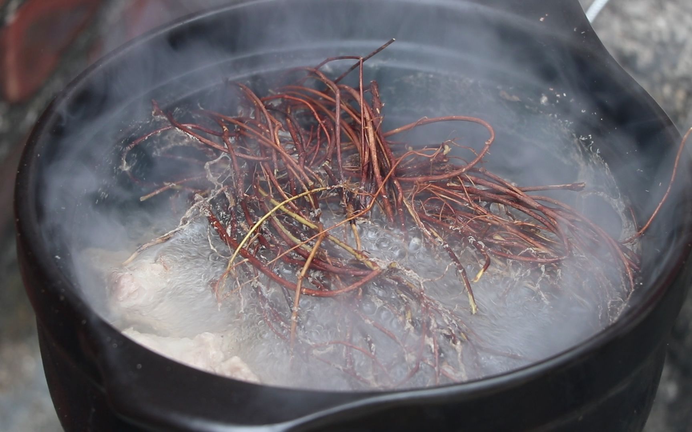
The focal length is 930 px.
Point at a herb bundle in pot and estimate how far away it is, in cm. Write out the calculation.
Location: (354, 245)
Opposite edges: (142, 199), (632, 286)
Size in the image = √((632 − 142)² + (286 − 199)²) = 498 px
Actual size ≈ 16.5 cm
Depth = focal length × actual size / size in the image = 930 × 16.5 / 498 = 30.8 cm
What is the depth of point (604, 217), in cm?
32.5
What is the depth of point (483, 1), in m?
0.35
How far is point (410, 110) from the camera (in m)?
0.37
